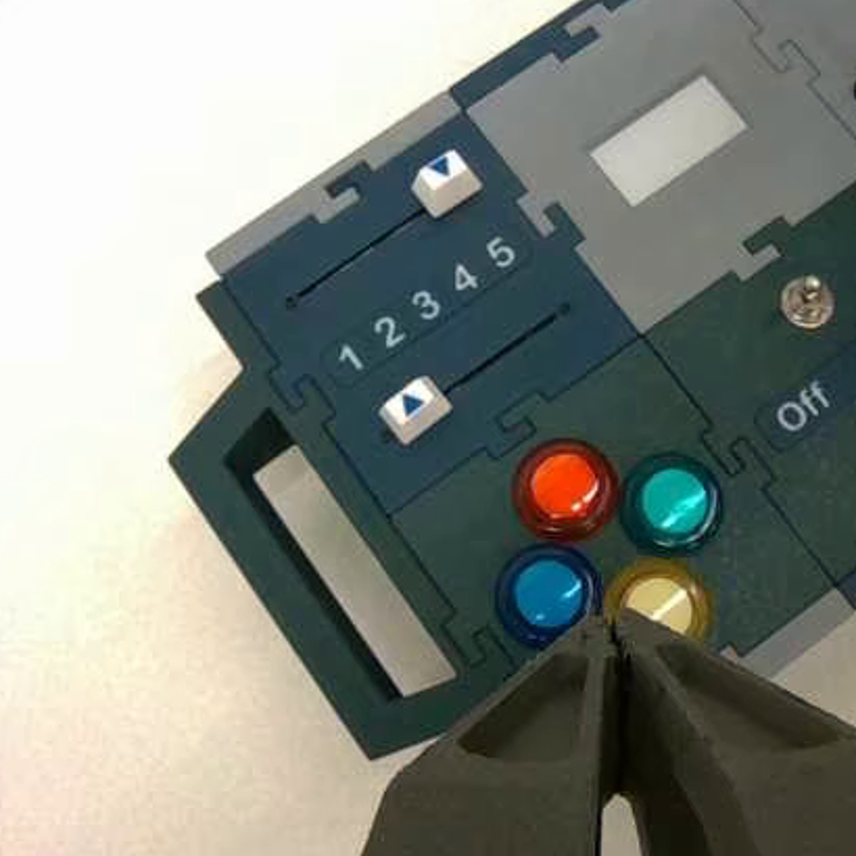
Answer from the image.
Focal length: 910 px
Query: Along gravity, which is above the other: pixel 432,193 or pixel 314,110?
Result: pixel 432,193
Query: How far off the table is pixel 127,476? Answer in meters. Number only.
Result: 0.000
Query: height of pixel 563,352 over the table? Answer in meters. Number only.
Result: 0.076
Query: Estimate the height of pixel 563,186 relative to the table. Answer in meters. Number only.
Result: 0.075
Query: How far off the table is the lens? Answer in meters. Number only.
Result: 0.354
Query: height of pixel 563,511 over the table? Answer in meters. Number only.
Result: 0.085
